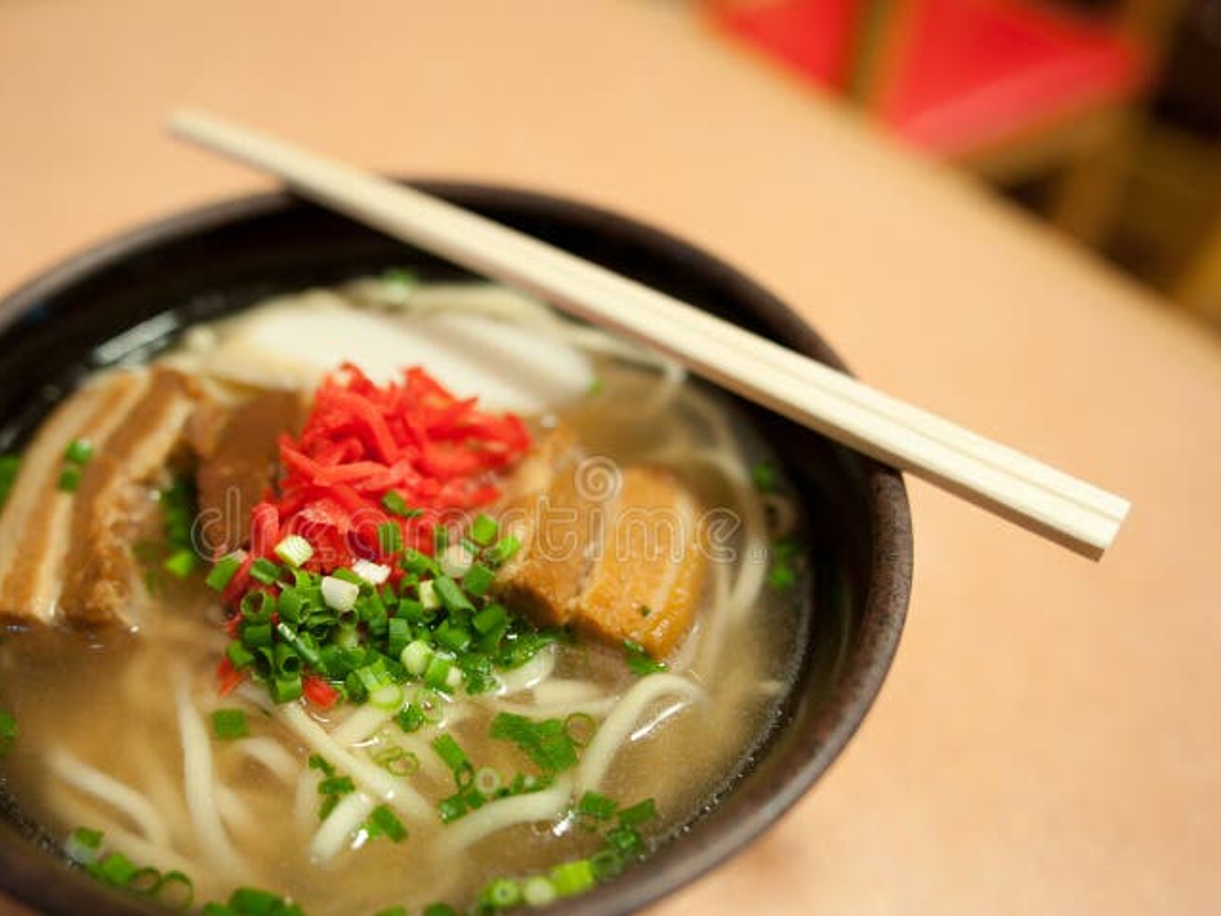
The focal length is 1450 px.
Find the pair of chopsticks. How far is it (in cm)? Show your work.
Location: (691, 340)
Opposite edges: (180, 111), (1118, 523)
Apparent span = √((1118 − 180)² + (523 − 111)²) = 1024 px
Physical span ≈ 19.8 cm
Depth = focal length × physical span ÷ apparent span = 1450 × 19.8 ÷ 1024 = 28.0 cm
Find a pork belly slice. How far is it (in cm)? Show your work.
Location: (84, 520)
Opposite edges: (10, 623), (165, 369)
Apparent span = √((165 − 10)² + (623 − 369)²) = 298 px
Physical span ≈ 6.2 cm
Depth = focal length × physical span ÷ apparent span = 1450 × 6.2 ÷ 298 = 30.2 cm
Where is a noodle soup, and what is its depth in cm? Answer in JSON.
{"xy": [371, 613], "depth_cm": 27.2}
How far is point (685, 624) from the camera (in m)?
0.284
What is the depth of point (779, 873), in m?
0.284
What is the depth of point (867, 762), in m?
0.300
